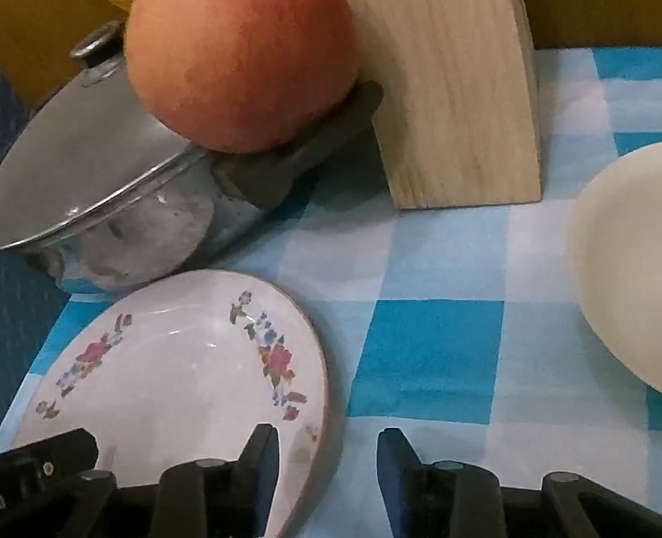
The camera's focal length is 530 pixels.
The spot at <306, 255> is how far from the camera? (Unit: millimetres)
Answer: The camera is 263 mm from the spot at <306, 255>.
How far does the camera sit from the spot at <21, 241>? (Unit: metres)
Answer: Roughly 0.219 m from the viewpoint.
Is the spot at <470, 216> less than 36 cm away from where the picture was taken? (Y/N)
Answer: Y
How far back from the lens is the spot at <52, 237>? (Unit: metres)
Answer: That's 0.218 m.
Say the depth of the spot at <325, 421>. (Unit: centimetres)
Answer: 17.9 cm.
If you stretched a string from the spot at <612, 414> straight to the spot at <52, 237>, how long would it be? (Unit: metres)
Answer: Just about 0.240 m.
